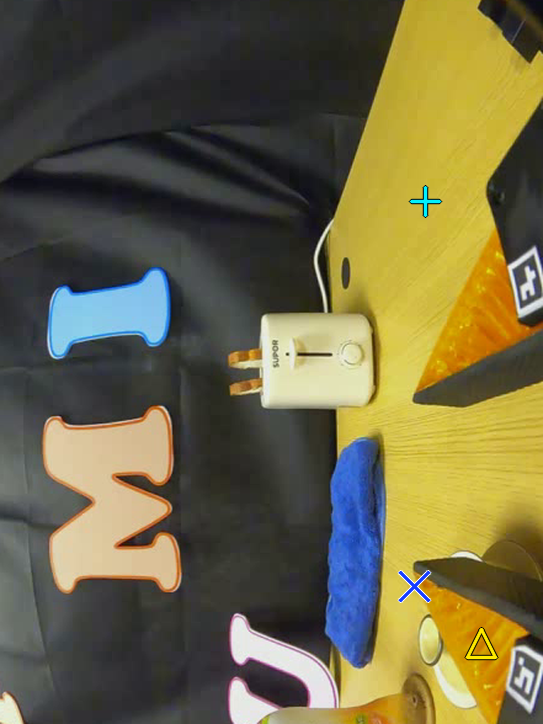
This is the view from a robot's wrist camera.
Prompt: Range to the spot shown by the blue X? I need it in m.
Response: 0.361

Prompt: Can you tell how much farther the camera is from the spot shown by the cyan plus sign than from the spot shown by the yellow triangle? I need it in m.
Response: 0.277

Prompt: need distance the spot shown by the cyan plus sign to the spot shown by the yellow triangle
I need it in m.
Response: 0.385

